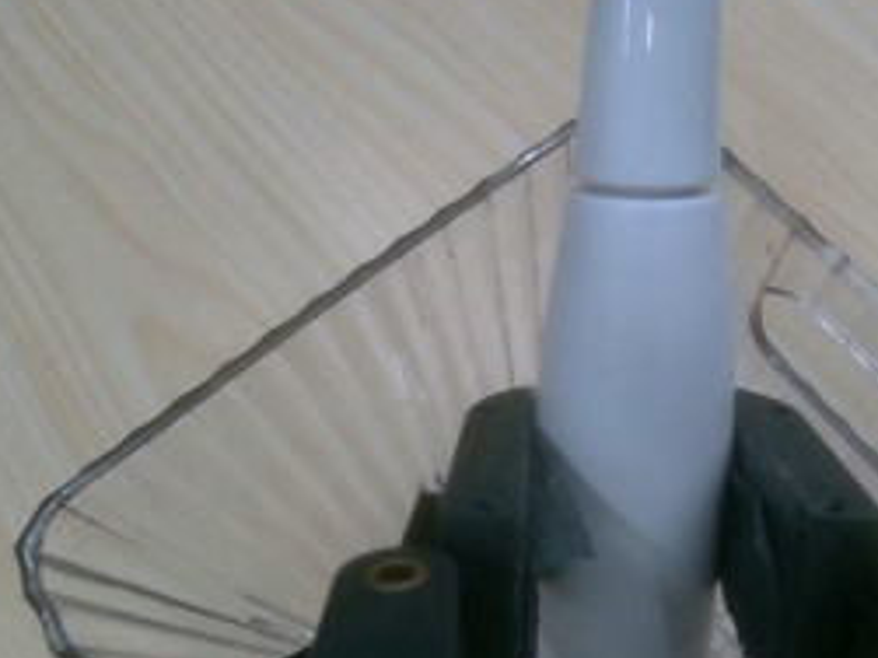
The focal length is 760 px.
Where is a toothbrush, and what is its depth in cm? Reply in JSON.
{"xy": [641, 334], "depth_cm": 8.1}
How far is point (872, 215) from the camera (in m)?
0.236
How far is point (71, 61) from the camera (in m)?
0.252
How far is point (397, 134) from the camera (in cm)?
24.4
